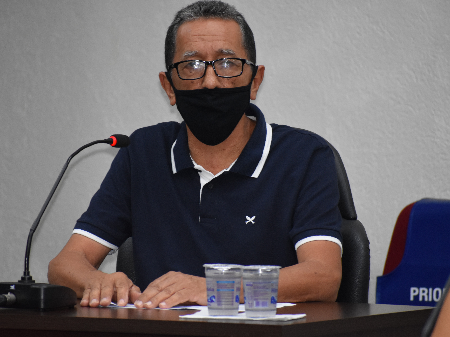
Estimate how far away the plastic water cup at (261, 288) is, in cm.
961.5
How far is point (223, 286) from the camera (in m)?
9.604
